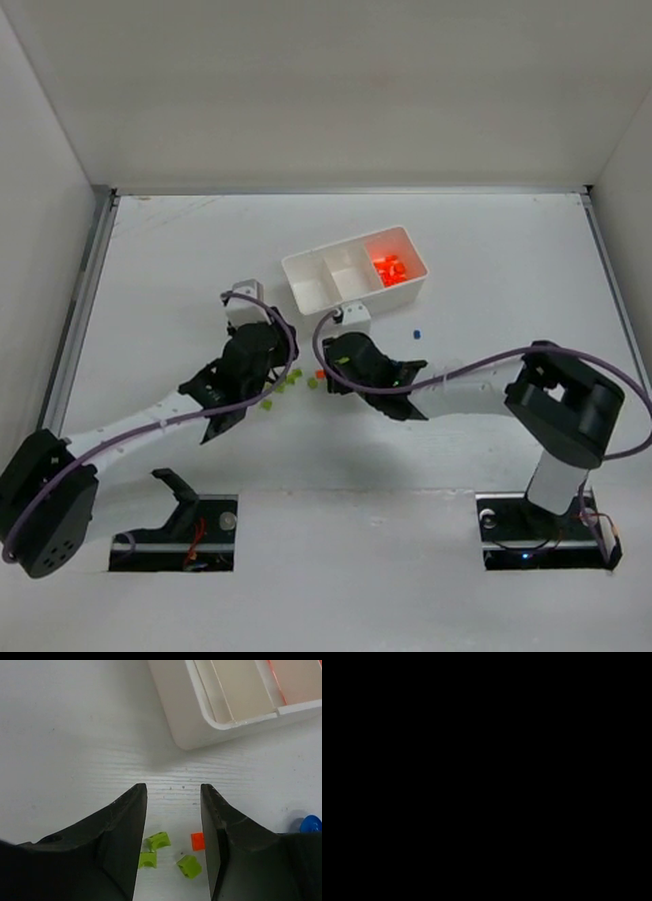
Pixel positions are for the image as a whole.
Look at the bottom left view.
[request] need width of the green brick at (189, 867)
I need it in millimetres. Answer in JSON.
[reply] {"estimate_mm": 17}
[request] Depth estimate for the green brick at (189, 867), please. I need it in millimetres. Answer in JSON.
[reply] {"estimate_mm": 239}
